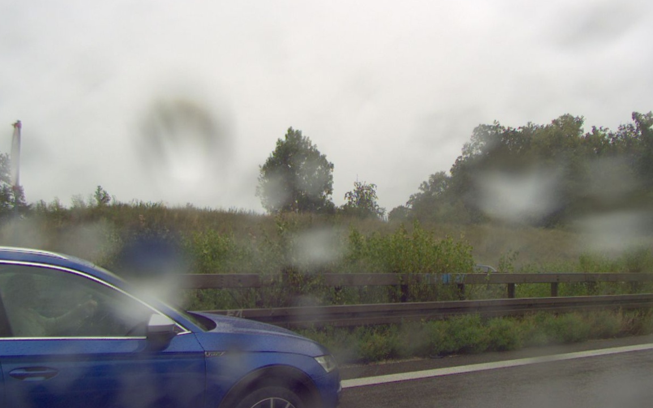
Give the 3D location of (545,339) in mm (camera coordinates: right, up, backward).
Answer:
(3807, -2292, -9890)

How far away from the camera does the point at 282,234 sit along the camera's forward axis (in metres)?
8.05

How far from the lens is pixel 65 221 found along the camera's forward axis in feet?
109

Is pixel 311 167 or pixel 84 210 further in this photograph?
pixel 311 167

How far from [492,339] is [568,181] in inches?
3179

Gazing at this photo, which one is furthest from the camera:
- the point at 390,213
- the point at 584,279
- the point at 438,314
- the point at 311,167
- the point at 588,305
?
the point at 311,167

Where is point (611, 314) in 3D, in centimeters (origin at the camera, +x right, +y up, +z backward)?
(560, -213, -1130)

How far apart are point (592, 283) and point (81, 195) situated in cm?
3238

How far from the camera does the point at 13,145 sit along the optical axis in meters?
6.67

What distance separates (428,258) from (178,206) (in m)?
32.6

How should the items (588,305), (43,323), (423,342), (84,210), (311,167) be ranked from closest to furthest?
(43,323), (423,342), (588,305), (84,210), (311,167)

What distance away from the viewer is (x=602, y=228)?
7249 centimetres

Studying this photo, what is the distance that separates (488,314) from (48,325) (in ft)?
26.3

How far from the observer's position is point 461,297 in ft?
30.6

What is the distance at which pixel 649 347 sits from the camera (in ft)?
30.7

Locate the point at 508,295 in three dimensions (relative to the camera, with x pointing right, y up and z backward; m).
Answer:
(3.20, -1.57, -10.00)

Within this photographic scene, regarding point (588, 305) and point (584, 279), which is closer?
point (588, 305)

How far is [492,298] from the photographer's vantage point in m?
9.84

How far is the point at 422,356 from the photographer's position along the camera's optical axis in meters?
8.42

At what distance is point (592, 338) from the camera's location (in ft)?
33.4

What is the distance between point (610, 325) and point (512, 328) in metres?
3.03

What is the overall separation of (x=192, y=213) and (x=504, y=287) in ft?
102
